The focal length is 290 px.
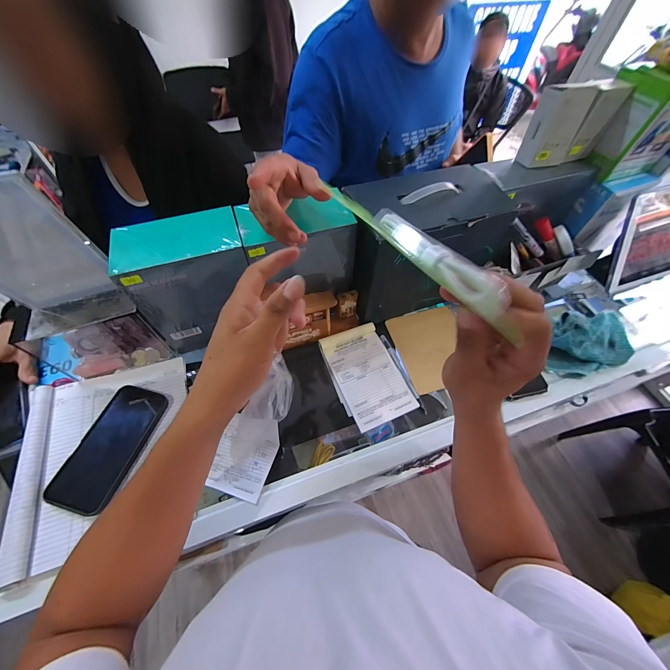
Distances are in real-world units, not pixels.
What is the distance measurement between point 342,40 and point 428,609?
756 millimetres

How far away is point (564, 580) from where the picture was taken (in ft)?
0.919

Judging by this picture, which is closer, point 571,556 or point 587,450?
point 571,556

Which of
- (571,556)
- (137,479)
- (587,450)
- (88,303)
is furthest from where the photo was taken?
(587,450)

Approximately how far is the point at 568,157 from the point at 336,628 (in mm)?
681

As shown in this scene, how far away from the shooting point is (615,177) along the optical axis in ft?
1.588

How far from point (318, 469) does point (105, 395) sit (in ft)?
1.178

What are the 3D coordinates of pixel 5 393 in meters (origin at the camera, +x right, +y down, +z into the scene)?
(-0.509, 0.091, 0.448)

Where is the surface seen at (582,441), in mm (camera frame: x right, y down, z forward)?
(1266, 546, 1477)

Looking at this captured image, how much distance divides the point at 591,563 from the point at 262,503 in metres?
1.633

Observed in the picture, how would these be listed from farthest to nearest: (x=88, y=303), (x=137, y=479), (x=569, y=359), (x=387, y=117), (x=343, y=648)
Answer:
(x=387, y=117)
(x=569, y=359)
(x=88, y=303)
(x=137, y=479)
(x=343, y=648)

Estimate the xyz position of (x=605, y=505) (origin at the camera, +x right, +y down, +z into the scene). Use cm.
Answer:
(121.7, 76.7, 130.5)

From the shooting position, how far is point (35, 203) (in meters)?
0.279

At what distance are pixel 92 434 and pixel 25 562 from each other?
0.146m

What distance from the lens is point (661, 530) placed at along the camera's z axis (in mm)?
1152

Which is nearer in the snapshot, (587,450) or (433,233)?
(433,233)

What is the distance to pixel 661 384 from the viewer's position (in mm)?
1555

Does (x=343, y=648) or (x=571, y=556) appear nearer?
(x=343, y=648)

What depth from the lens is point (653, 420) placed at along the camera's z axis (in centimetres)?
111.2

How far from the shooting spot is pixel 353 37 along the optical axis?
496 millimetres

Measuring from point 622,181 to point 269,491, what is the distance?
2.512ft

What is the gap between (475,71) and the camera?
1.629 metres

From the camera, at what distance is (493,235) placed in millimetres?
457
